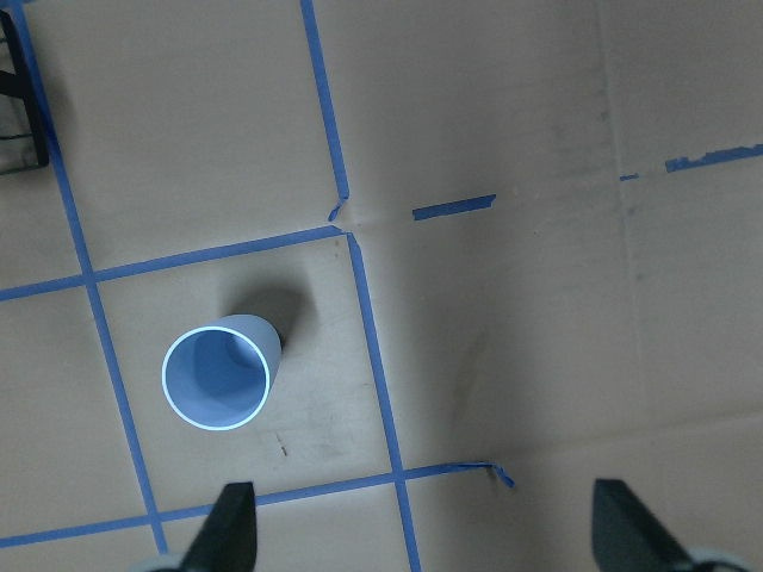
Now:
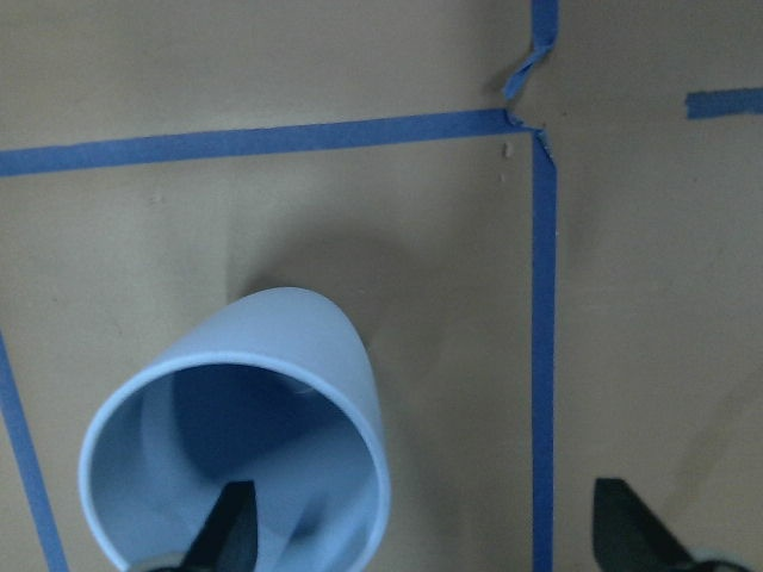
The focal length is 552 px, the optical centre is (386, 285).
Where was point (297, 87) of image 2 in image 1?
[241, 226]
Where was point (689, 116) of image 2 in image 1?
[415, 219]
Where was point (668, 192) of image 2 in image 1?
[413, 253]
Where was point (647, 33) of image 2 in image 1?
[388, 187]
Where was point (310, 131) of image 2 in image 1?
[248, 244]
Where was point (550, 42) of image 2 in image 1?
[346, 197]
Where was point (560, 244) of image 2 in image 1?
[369, 282]
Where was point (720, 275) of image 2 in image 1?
[448, 289]
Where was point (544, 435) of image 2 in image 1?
[380, 379]
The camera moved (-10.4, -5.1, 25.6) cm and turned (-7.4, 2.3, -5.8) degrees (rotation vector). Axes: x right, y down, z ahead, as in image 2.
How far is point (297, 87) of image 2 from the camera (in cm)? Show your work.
Match in image 1: (241, 226)
Lens distortion: small
Corrected for the turn = (241, 226) rotated by (7.4, -2.3, 5.8) degrees = (224, 135)
Disparity in x = 224 − 297 = -73 px
Pixels from centre = 224 − 386 = -162 px
Depth = (focal length × move right − pixels from centre × move ahead) / disparity = (552 × (-10.4) − (-162) × 25.6) / (-73) = (-5740.8 − (-4147.2)) / (-73) = -1593.6 / (-73) = 21.8 cm
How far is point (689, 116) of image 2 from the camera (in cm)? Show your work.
Match in image 1: (415, 219)
Lens distortion: small
Corrected for the turn = (415, 219) rotated by (7.4, -2.3, 5.8) degrees = (404, 148)
Disparity in x = 404 − 689 = -285 px
Pixels from centre = 404 − 386 = 18 px
Depth = (focal length × move right − pixels from centre × move ahead) / disparity = (552 × (-10.4) − 18 × 25.6) / (-285) = (-5740.8 − 460.8) / (-285) = -6201.6 / (-285) = 21.8 cm
